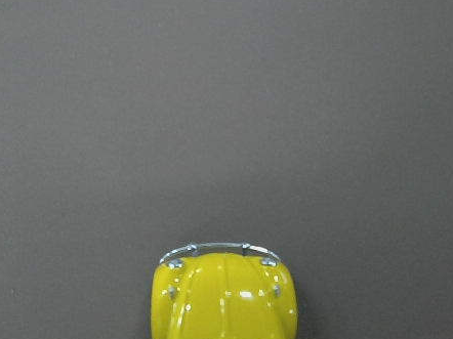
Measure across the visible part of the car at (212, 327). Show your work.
True span: about 4.3 cm
Edges: (151, 327), (296, 327)
Span in pixels = 296 - 151 = 145 px
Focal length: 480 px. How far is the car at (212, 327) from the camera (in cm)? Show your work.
Depth = focal length * true span / span in pixels = 480 * 4.3 / 145 = 14.2 cm
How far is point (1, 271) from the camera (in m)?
0.176
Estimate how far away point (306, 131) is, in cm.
19.9
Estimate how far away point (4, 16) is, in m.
0.215
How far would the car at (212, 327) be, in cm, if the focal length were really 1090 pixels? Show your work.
Depth = focal length * true span / span in pixels = 1090 * 4.3 / 145 = 32.3 cm
